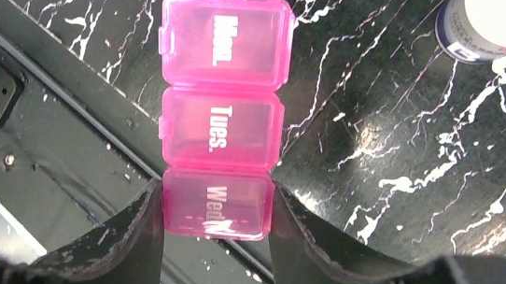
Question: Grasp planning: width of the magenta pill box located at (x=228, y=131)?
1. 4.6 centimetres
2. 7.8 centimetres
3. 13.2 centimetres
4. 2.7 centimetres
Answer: 4

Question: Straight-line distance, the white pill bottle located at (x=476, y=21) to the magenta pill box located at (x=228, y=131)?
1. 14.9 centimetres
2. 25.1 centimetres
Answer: 1

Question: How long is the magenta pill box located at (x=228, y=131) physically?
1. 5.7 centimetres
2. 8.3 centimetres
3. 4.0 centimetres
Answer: 3

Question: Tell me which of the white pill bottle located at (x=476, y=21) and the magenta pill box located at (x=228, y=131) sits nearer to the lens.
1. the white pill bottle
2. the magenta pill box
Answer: 2

